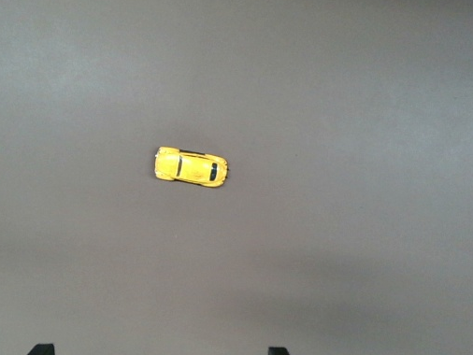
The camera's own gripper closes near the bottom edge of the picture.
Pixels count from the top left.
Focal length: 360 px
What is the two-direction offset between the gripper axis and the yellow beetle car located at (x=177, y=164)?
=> left 0.1 inches, then up 4.0 inches
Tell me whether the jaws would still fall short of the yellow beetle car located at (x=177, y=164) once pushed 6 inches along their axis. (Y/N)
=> Y
